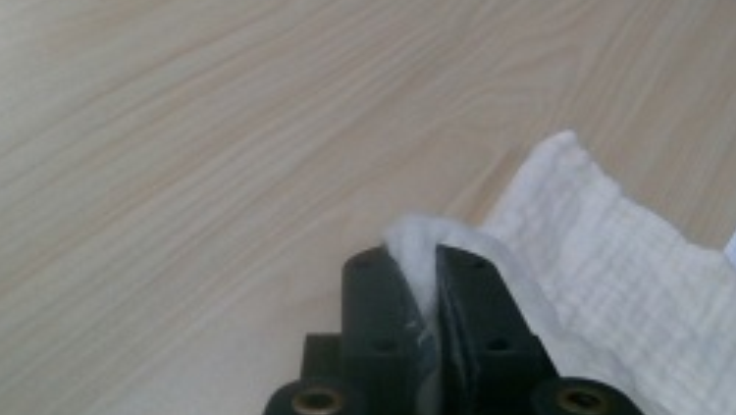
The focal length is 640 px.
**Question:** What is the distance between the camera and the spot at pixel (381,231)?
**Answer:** 26.9 centimeters.

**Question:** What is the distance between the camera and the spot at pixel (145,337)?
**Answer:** 21.4 centimeters.

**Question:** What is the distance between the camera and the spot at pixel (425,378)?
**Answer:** 8.9 centimeters.

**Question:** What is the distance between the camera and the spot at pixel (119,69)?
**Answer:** 28.5 centimeters.

